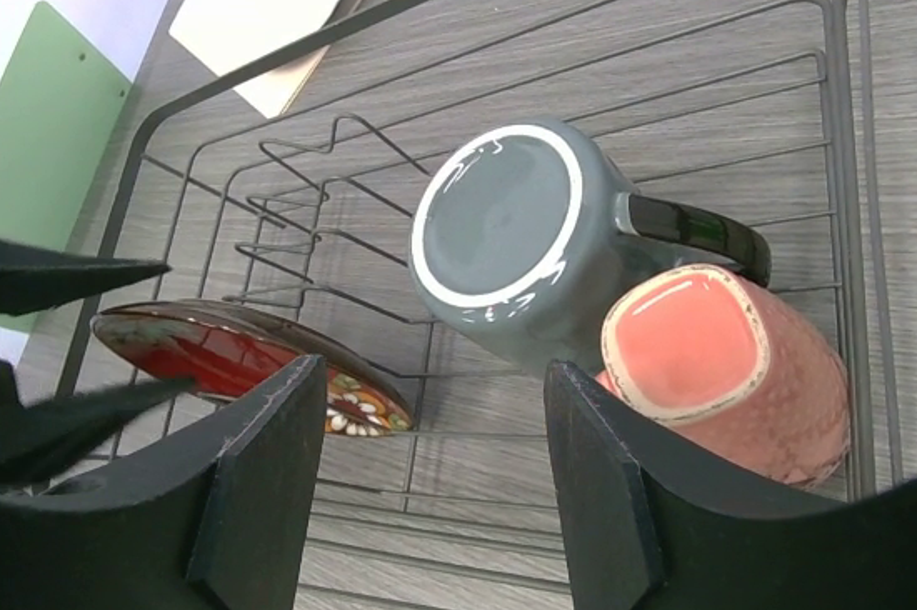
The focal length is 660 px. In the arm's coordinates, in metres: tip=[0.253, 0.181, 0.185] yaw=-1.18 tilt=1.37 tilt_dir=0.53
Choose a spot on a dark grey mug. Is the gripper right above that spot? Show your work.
Dark grey mug: at (532, 232)
Spot straight below the gripper: (673, 484)
Gap right in the picture ≈ 0.000 m
Gap up in the picture ≈ 0.065 m
Picture right, in the arm's axes = (cos(yaw), sin(yaw)) = (cos(-1.18), sin(-1.18)) = (0.381, -0.925)
Picture up, in the arm's axes = (-sin(yaw), cos(yaw)) = (0.925, 0.381)
Move = gap right × picture right + gap up × picture up = 0.000 × (0.381, -0.925) + 0.065 × (0.925, 0.381) = (0.060, 0.025) m
Goal = tip + move = (0.253, 0.181) + (0.060, 0.025) = (0.313, 0.206) m
Length of the move = √(0.060² + 0.025²) = 0.065 m
Lined up (within 0.02 m)? 0.065 ≥ 0.02, so no
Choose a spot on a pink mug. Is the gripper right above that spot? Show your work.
Pink mug: at (706, 352)
Spot straight below the gripper: (673, 484)
Gap right in the picture ≈ 0.047 m
Gap up in the picture ≈ 0.012 m
Picture right, in the arm's axes = (cos(yaw), sin(yaw)) = (cos(-1.18), sin(-1.18)) = (0.381, -0.925)
Picture up, in the arm's axes = (-sin(yaw), cos(yaw)) = (0.925, 0.381)
Move = gap right × picture right + gap up × picture up = 0.047 × (0.381, -0.925) + 0.012 × (0.925, 0.381) = (0.029, -0.039) m
Goal = tip + move = (0.253, 0.181) + (0.029, -0.039) = (0.282, 0.142) m
Length of the move = √(0.029² + (-0.039)²) = 0.049 m
Lined up (within 0.02 m)? 0.049 ≥ 0.02, so no
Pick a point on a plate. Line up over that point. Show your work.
Plate: at (220, 344)
Spot straight below the gripper: (673, 484)
Gap right in the picture ≈ -0.146 m
Gap up in the picture ≈ 0.056 m
Picture right, in the arm's axes = (cos(yaw), sin(yaw)) = (cos(-1.18), sin(-1.18)) = (0.381, -0.925)
Picture up, in the arm's axes = (-sin(yaw), cos(yaw)) = (0.925, 0.381)
Move = gap right × picture right + gap up × picture up = -0.146 × (0.381, -0.925) + 0.056 × (0.925, 0.381) = (-0.004, 0.156) m
Goal = tip + move = (0.253, 0.181) + (-0.004, 0.156) = (0.249, 0.337) m
Length of the move = √((-0.004)² + 0.156²) = 0.156 m
Lined up before moving (within 0.02 m)? 0.156 ≥ 0.02, so no
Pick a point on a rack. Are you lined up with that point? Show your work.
Rack: at (320, 182)
Spot straight below the gripper: (673, 484)
Gap right in the picture ≈ -0.219 m
Gap up in the picture ≈ 0.236 m
Picture right, in the arm's axes = (cos(yaw), sin(yaw)) = (cos(-1.18), sin(-1.18)) = (0.381, -0.925)
Picture up, in the arm's axes = (-sin(yaw), cos(yaw)) = (0.925, 0.381)
Move = gap right × picture right + gap up × picture up = -0.219 × (0.381, -0.925) + 0.236 × (0.925, 0.381) = (0.135, 0.292) m
Goal = tip + move = (0.253, 0.181) + (0.135, 0.292) = (0.388, 0.473) m
Length of the move = √(0.135² + 0.292²) = 0.322 m
Lined up (within 0.02 m)? 0.322 ≥ 0.02, so no
